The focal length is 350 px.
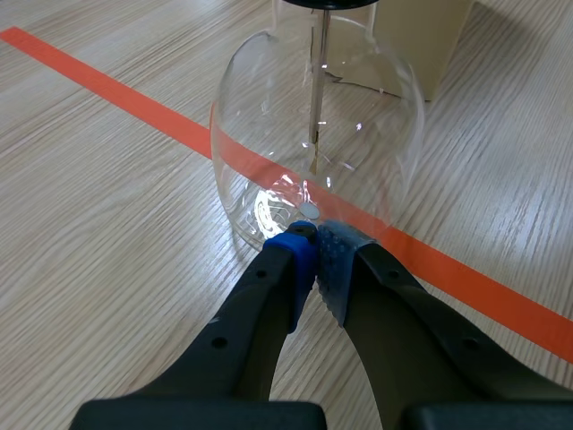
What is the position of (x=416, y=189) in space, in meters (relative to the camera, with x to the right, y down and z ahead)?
(0.075, -0.019, 0.206)

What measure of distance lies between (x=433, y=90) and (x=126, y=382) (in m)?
0.25

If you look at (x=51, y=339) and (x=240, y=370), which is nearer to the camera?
(x=240, y=370)

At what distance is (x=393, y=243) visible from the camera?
18.6cm

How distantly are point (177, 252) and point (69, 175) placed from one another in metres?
0.10

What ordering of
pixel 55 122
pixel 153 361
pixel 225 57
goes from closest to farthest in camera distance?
1. pixel 153 361
2. pixel 55 122
3. pixel 225 57

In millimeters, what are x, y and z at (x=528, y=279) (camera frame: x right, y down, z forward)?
(119, 28, 173)

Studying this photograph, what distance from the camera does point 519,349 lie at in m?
0.15

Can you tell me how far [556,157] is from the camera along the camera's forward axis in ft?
0.71

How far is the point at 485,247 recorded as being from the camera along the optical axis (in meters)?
0.18

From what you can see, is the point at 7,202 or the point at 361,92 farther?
the point at 361,92

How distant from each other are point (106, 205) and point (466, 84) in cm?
26.2

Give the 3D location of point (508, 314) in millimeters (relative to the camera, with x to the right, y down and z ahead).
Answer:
(102, 43, 163)

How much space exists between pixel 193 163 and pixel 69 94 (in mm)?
131

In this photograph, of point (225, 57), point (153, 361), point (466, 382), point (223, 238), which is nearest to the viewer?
point (466, 382)

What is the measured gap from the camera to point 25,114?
253 millimetres

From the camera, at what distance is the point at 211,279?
0.18 m

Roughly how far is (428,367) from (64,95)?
11.98 inches

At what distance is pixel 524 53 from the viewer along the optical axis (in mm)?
280

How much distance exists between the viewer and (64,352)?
0.16m

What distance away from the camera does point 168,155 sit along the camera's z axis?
0.23 meters

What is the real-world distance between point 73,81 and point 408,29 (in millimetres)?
251
